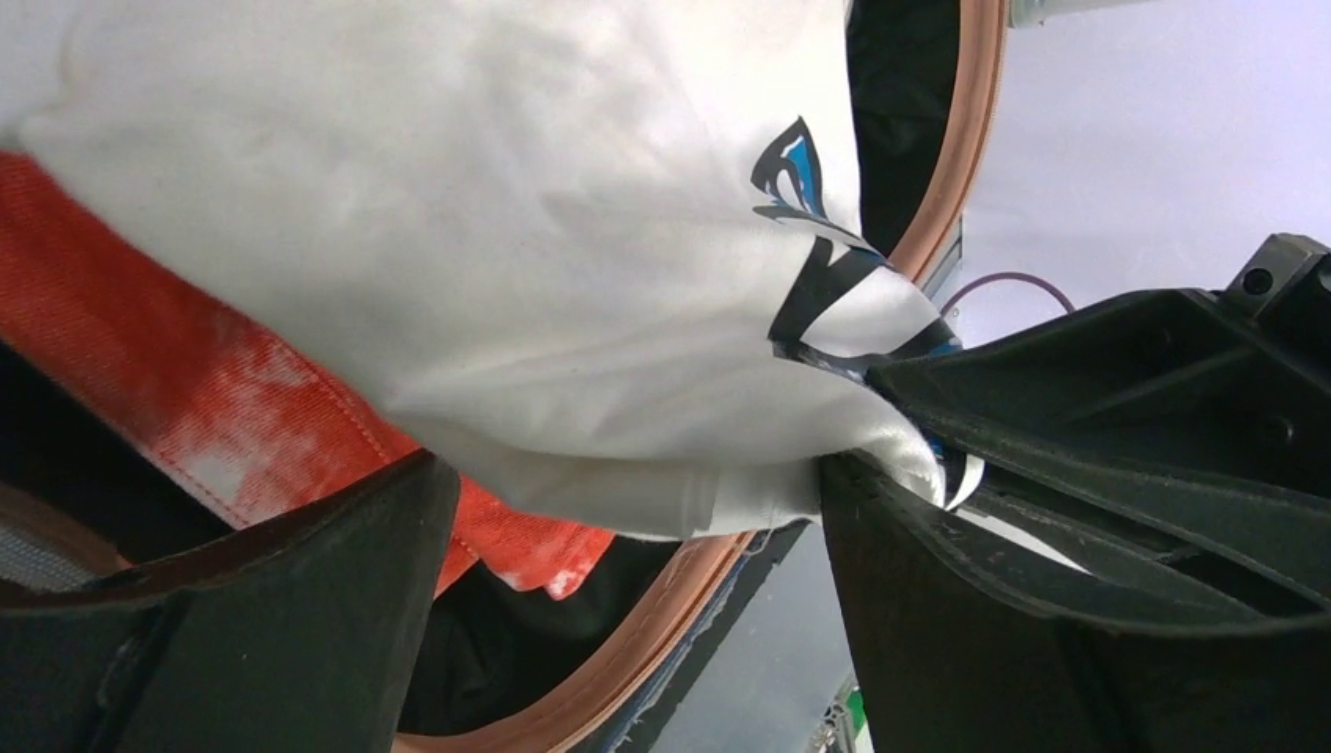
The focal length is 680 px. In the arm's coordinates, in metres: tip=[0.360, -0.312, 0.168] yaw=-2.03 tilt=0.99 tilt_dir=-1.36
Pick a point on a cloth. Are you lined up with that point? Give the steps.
Cloth: pixel (251, 427)
Spot straight below the gripper: (635, 460)
Error right in the picture: about -0.050 m
Error up in the picture: about 0.001 m
Picture right, in the arm's axes = (cos(yaw), sin(yaw)) = (cos(-2.03), sin(-2.03)) = (-0.443, -0.896)
Picture up, in the arm's axes = (-sin(yaw), cos(yaw)) = (0.896, -0.443)
Move = error right * picture right + error up * picture up = -0.050 * (-0.443, -0.896) + 0.001 * (0.896, -0.443) = (0.023, 0.044) m
New position = tip + move = (0.360, -0.312) + (0.023, 0.044) = (0.383, -0.268) m
Distance to move = sqrt(0.023^2 + 0.044^2) = 0.050 m
Lined up (within 0.02 m)? 0.050 >= 0.02, so no
